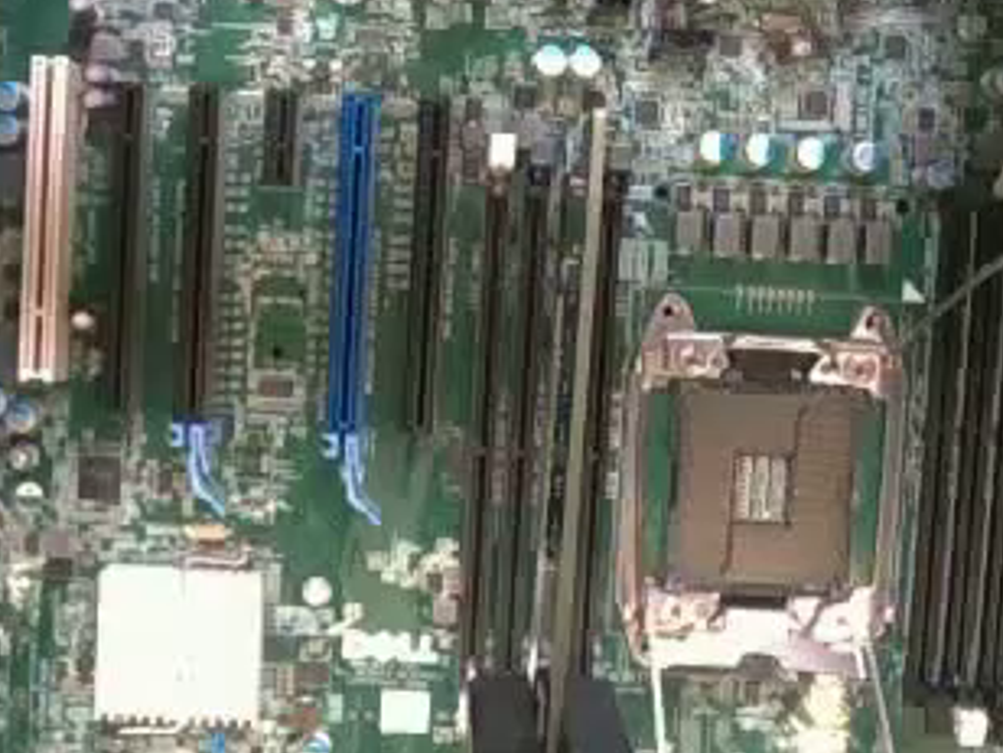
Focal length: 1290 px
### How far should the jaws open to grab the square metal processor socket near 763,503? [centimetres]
roughly 4.8 centimetres

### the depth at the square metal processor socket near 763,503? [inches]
roughly 13.9 inches

